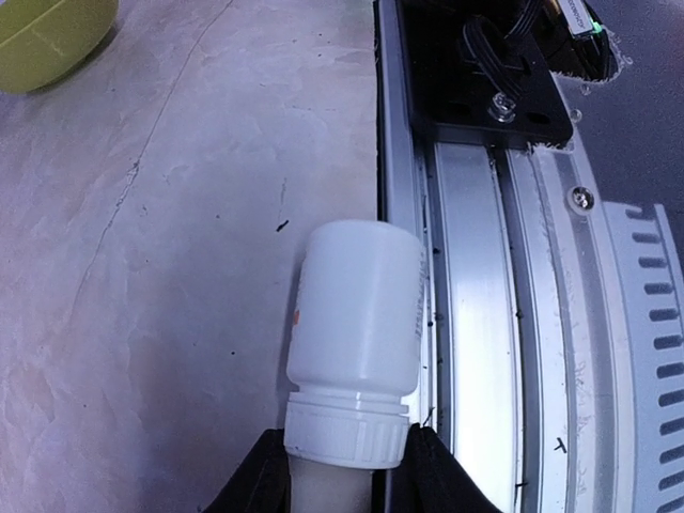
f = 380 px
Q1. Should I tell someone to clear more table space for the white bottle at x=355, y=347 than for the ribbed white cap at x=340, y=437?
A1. yes

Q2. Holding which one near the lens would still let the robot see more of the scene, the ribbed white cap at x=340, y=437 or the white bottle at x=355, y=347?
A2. the ribbed white cap

